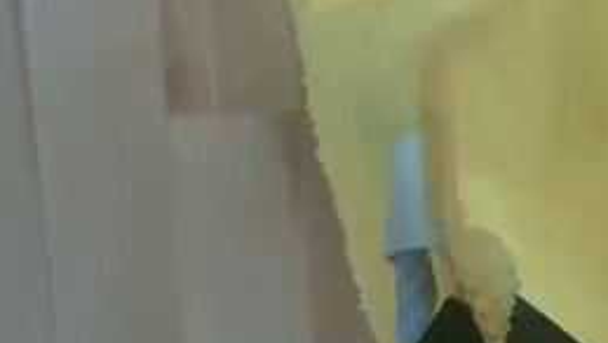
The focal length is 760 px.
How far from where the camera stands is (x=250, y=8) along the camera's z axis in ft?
0.85

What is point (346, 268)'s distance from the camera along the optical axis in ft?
0.87

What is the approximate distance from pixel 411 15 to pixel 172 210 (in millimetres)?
104

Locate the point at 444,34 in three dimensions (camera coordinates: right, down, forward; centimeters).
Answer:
(4.5, -4.3, 23.7)

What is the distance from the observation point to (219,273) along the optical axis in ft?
0.88

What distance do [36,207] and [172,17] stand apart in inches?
3.08

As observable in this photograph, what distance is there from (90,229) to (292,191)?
6.9 centimetres

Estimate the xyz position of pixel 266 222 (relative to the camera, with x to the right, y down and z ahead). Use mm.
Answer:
(-12, 18, 265)

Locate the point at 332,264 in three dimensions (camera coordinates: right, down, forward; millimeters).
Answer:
(11, 32, 265)

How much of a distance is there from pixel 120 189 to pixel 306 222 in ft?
0.21

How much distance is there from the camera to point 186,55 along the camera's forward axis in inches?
10.28

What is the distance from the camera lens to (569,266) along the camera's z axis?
0.25 metres

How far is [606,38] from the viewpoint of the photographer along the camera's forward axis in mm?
249

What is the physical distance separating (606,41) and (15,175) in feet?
0.67

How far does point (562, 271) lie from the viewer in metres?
0.25

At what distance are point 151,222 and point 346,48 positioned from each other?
0.298 feet

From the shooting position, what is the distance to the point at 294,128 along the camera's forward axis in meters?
0.26

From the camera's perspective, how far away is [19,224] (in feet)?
0.88
